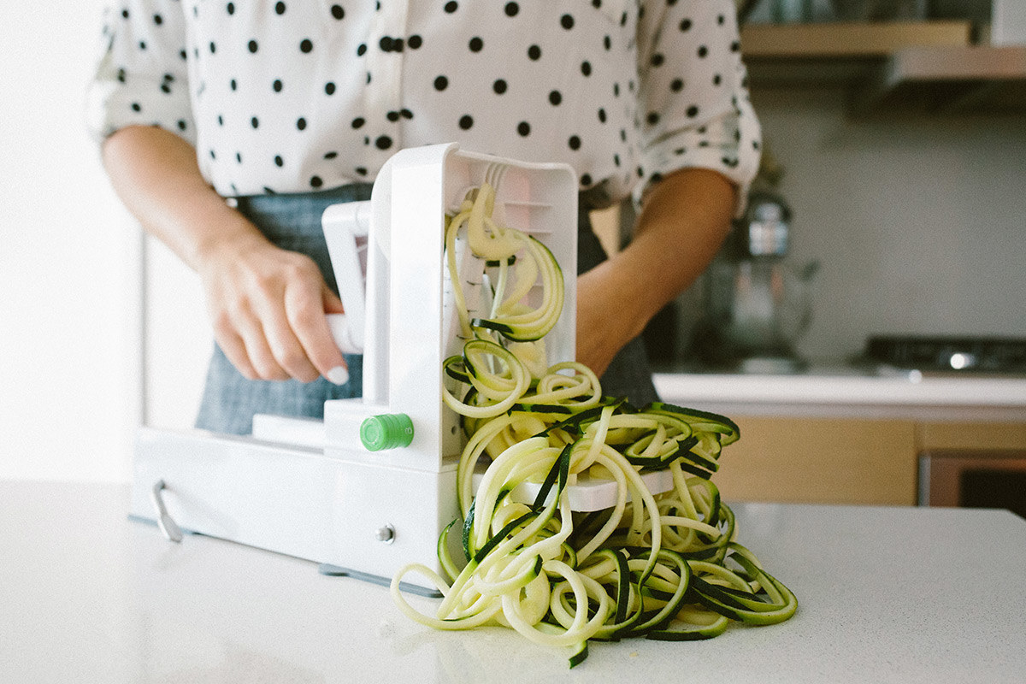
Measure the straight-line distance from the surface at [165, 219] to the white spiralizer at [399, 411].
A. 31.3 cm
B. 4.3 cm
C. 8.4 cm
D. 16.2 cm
A. 31.3 cm
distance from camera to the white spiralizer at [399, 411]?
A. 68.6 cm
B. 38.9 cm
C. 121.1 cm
A. 68.6 cm
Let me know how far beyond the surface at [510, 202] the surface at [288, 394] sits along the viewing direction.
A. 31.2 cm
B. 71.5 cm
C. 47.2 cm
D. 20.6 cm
D. 20.6 cm
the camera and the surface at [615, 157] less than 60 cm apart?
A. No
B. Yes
A. No
